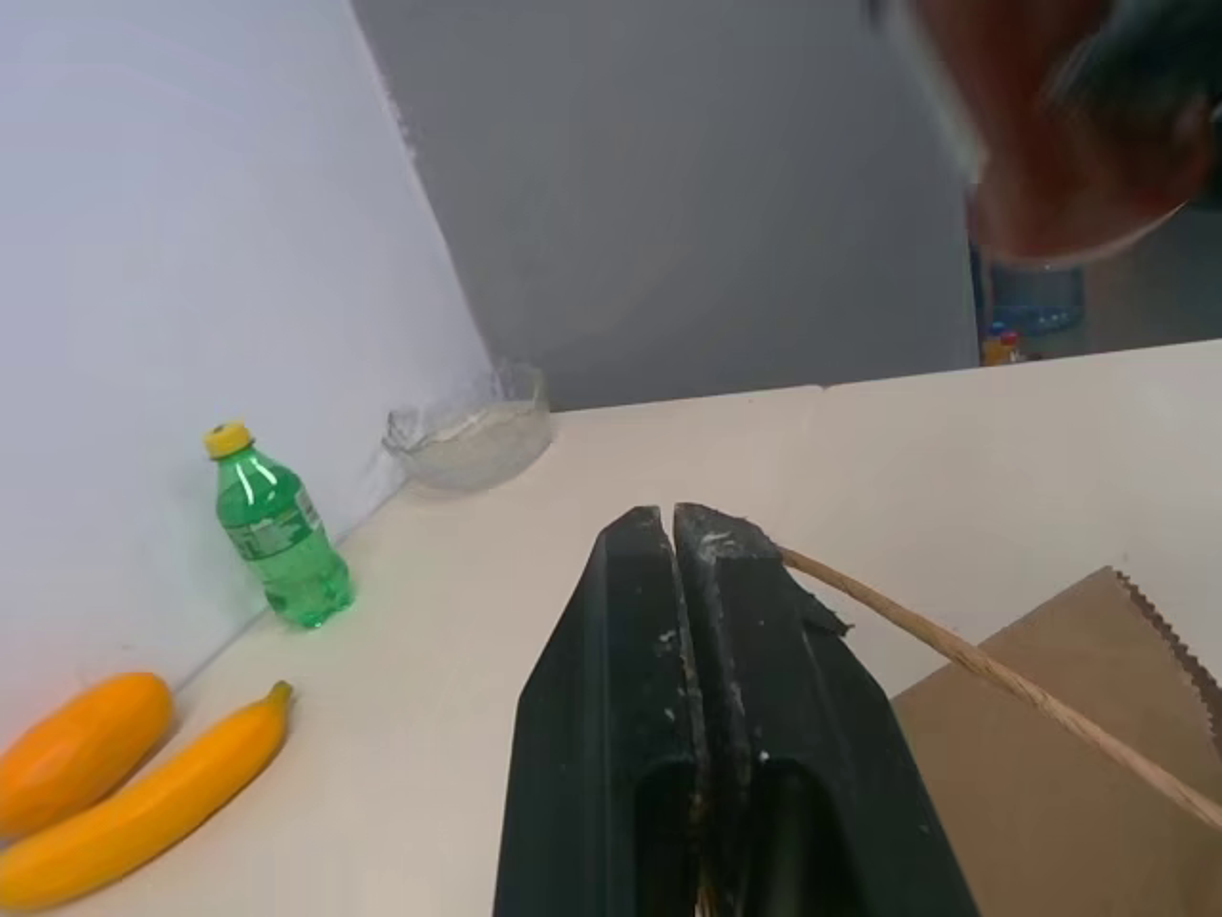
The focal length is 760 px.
(1) What's the span of the green bottle at (279, 532) along its longest direction in inches?
Solution: 6.4 inches.
